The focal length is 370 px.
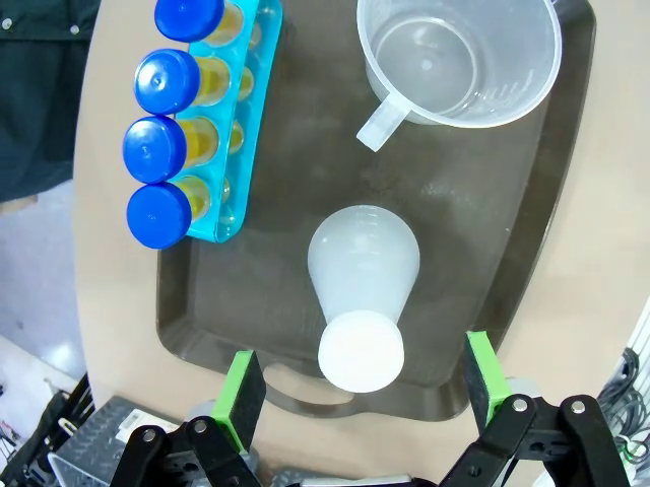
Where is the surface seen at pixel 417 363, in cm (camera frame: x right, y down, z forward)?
(8.2, 10.3, 31.5)

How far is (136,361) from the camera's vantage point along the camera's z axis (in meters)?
0.36

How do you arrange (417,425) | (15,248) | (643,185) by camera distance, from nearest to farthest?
(643,185)
(417,425)
(15,248)

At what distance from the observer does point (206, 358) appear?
1.036 feet

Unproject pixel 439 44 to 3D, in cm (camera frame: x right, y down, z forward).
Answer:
(8.1, -14.8, 22.9)

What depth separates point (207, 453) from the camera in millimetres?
84

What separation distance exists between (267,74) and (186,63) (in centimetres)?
10.2

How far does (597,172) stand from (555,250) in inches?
3.08

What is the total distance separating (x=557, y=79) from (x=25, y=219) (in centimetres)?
199.0

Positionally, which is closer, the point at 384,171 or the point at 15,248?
the point at 384,171

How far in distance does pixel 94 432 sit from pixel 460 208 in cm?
43.0

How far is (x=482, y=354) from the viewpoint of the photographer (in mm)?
118

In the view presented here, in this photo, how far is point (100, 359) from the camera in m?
0.37

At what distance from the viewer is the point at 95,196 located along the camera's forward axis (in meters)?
0.30

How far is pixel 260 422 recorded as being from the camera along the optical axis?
0.36 m

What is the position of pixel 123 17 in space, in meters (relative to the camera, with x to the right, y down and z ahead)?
(-0.181, -0.206, 0.245)

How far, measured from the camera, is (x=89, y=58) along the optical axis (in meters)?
0.26

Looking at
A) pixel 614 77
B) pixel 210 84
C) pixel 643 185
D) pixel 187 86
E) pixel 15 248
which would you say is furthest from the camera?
pixel 15 248

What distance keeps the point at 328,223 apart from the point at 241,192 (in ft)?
0.22

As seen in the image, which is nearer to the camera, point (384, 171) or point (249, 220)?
point (384, 171)

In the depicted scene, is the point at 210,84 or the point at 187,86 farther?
the point at 210,84

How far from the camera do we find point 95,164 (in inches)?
11.46

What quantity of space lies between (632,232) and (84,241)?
0.53 metres
